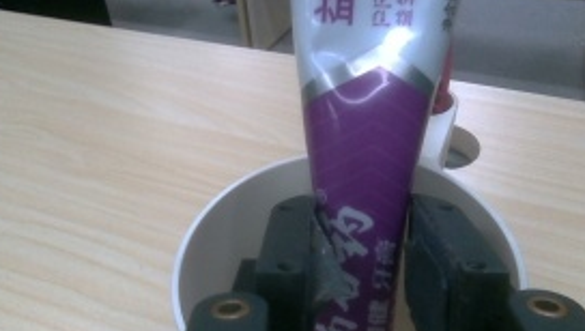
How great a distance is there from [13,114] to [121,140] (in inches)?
3.81

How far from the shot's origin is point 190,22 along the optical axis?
208.5 centimetres

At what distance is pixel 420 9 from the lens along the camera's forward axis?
0.08 metres

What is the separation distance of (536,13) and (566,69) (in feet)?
1.59

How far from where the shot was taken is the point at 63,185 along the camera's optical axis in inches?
11.20

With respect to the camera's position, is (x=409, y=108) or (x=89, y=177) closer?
(x=409, y=108)

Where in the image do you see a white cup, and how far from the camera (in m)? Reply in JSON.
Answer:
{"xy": [220, 228], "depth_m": 0.108}

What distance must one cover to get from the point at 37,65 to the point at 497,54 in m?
1.66

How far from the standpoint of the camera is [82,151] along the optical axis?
310mm

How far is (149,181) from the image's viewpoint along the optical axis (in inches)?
11.07

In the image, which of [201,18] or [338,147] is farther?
[201,18]

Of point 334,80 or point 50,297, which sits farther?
point 50,297

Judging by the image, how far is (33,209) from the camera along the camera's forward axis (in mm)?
270

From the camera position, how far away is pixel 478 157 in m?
0.28

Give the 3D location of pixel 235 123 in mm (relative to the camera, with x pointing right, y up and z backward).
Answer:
(-38, 28, -324)

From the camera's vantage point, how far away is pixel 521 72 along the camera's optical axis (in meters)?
1.61

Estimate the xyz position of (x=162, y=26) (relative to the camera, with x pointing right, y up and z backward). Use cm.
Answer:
(-54.6, 58.4, -206.6)

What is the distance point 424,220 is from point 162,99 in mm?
298
